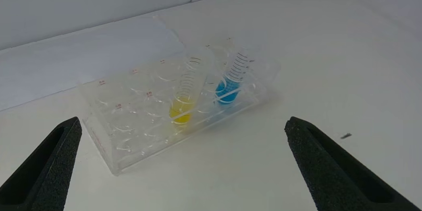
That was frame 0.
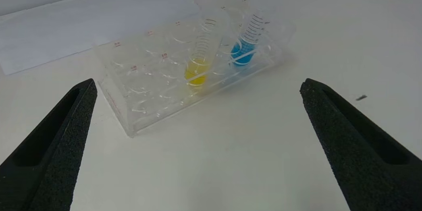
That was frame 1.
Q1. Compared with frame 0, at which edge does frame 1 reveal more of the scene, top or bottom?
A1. Bottom.

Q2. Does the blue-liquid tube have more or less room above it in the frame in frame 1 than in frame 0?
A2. Less.

